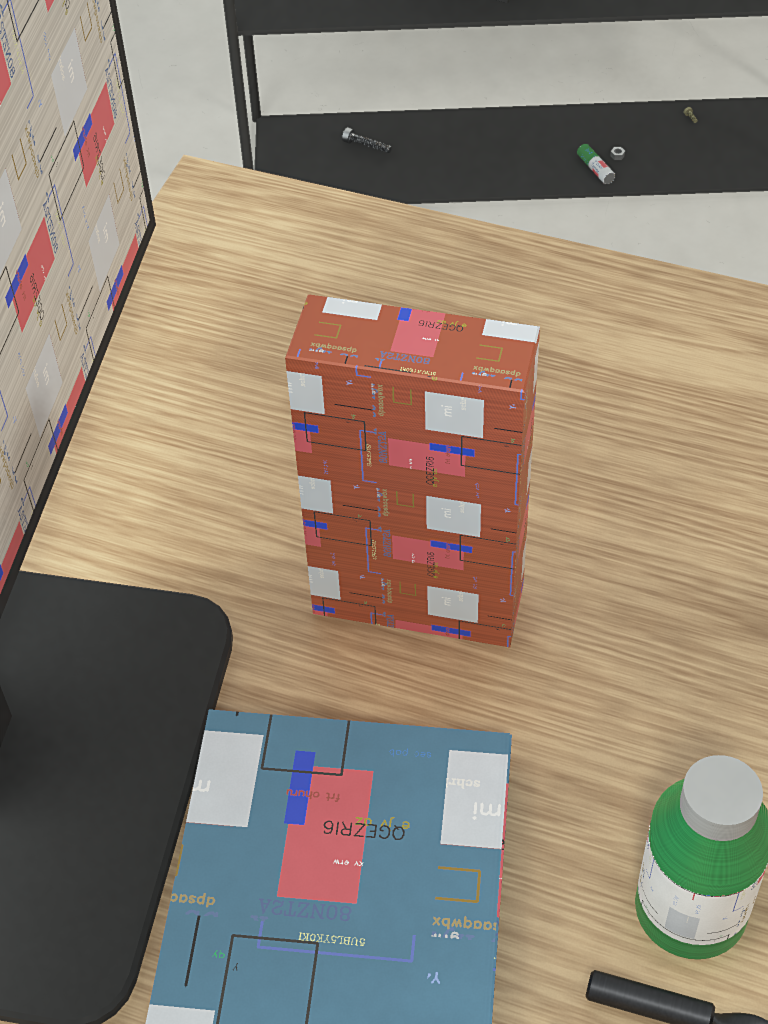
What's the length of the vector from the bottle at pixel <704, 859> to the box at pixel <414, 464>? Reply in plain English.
~201 mm
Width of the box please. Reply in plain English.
Close to 101 mm.
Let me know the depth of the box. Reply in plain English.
The camera is 705 mm from the box.
